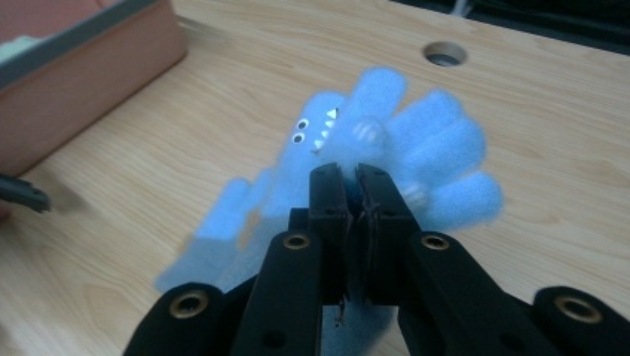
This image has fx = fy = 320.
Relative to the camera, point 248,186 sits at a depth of 27.2 cm.
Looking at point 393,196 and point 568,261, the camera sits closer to point 393,196.
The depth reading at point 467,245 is 23.3 cm.
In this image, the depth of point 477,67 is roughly 35.2 cm.
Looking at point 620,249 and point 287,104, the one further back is point 287,104.
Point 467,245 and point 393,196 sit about 17.8 cm from each other.
